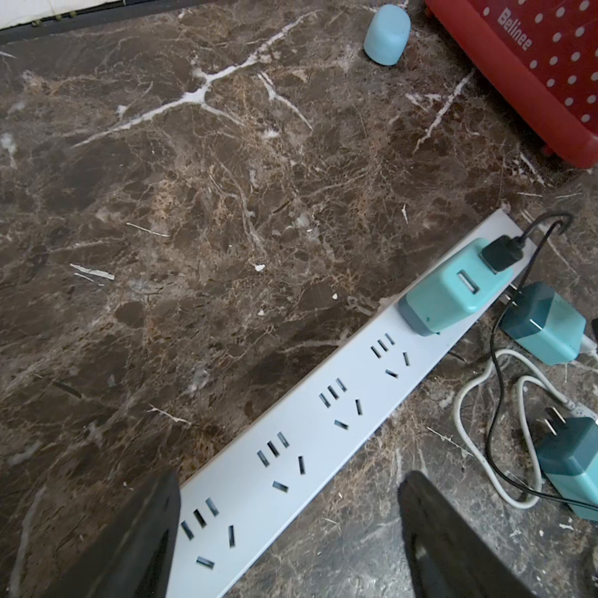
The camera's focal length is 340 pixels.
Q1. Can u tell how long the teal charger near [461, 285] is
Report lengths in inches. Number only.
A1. 2.0

